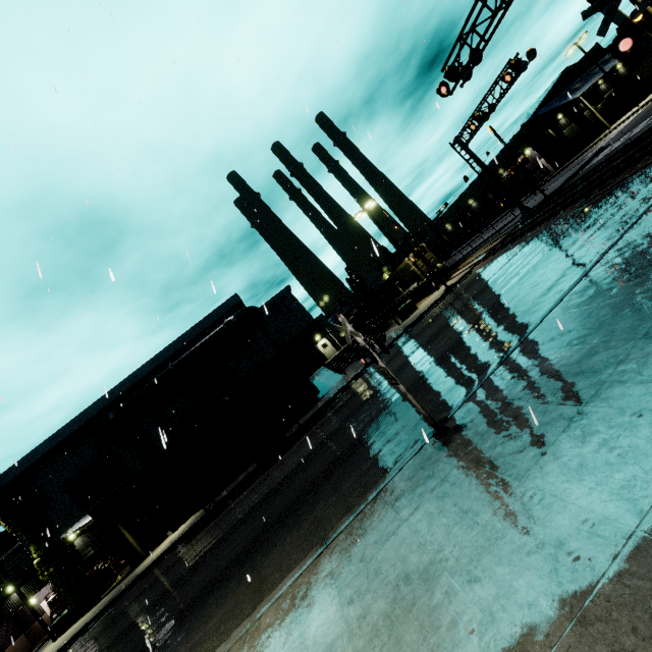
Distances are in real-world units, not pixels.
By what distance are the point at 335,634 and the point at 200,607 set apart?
6.73 m

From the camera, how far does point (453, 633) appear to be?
2797mm

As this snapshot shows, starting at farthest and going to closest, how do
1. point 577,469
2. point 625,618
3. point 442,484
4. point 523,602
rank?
point 442,484
point 577,469
point 523,602
point 625,618

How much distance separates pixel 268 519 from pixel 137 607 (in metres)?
8.71

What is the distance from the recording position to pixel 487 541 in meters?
3.32

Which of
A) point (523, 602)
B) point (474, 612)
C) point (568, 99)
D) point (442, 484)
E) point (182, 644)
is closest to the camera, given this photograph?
point (523, 602)

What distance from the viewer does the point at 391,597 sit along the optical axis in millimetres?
3627

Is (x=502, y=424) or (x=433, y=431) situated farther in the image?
(x=433, y=431)

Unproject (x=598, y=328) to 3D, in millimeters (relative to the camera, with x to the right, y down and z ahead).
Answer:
(4238, 40, 5070)

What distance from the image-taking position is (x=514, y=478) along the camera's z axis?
3.76 m

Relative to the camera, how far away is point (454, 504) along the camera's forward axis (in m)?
4.13

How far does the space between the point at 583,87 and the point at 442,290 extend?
3926 centimetres

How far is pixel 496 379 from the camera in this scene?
20.2 feet

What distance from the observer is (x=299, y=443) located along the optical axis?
695 inches

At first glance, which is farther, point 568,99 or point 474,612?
point 568,99

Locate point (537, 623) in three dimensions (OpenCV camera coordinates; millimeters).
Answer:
(1559, 2198, 2404)

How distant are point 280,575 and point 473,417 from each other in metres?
5.01

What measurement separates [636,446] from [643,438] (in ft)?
0.35

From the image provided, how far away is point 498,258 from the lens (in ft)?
67.3

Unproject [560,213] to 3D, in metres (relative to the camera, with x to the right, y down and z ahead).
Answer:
(12.03, -5.77, 16.70)

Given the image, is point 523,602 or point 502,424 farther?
point 502,424

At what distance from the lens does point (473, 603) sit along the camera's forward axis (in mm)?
2887

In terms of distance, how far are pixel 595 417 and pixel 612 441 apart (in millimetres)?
472
